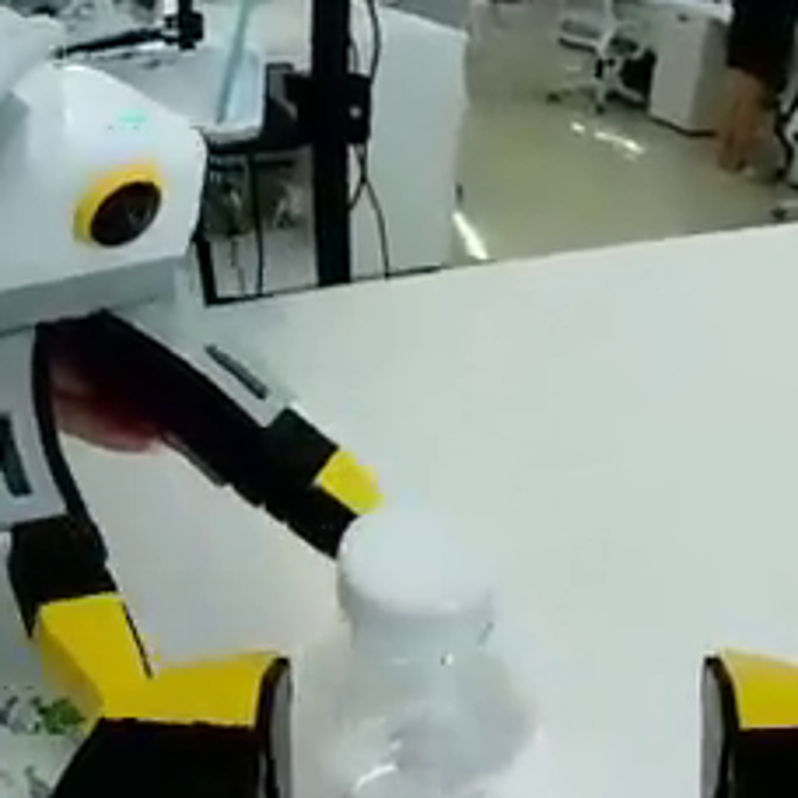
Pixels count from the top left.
teleop here, will the cap at 414,579 fit between the pads at 39 mm open? (yes/no)
Answer: Yes
Give me the depth of the cap at 414,579. Use mm.
Answer: 133 mm
